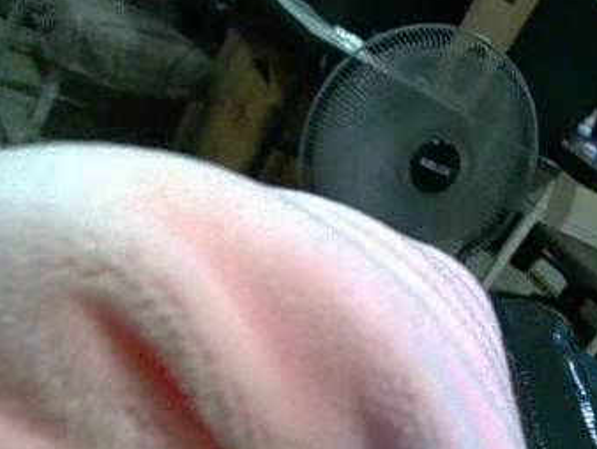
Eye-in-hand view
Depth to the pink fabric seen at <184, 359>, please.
Estimated at 58 millimeters.

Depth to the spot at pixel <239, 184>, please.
Estimated at 65 millimeters.

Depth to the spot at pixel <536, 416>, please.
Estimated at 62 millimeters.

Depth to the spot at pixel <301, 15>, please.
Estimated at 1371 millimeters.

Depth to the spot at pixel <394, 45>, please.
Estimated at 1150 millimeters.

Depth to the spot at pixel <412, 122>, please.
Estimated at 1190 millimeters.

